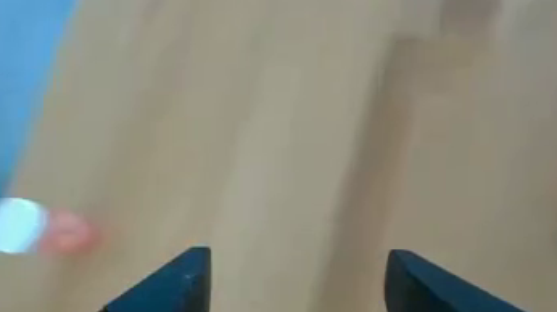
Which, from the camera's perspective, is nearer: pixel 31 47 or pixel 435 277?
pixel 435 277

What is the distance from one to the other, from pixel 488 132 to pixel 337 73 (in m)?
0.19

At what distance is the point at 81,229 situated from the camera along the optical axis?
11.72 inches

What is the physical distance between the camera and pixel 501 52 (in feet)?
1.45

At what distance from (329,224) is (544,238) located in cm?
21.9

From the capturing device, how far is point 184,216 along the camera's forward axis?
295mm

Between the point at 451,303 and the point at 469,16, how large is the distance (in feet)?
1.38

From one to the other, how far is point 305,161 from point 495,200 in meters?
0.20

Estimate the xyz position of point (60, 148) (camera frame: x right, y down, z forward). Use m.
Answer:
(-0.133, -0.004, 0.311)

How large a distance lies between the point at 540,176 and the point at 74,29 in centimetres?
36.0

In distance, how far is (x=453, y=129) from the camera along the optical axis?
0.43 m

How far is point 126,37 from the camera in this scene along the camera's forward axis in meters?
0.32

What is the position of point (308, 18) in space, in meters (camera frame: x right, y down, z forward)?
(0.017, -0.080, 0.310)

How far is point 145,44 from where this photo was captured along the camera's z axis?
0.32 m

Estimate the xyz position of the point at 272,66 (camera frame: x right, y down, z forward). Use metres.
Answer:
(-0.004, -0.052, 0.307)

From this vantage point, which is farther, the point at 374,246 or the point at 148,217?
the point at 374,246

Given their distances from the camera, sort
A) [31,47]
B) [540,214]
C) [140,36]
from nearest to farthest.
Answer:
[140,36] → [540,214] → [31,47]

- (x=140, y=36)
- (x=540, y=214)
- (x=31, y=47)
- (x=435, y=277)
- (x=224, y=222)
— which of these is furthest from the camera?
(x=31, y=47)

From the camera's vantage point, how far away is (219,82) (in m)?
0.31

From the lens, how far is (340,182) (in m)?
0.29

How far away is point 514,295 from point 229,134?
262mm

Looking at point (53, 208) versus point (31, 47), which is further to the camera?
point (31, 47)

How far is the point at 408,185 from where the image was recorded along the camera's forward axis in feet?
1.41
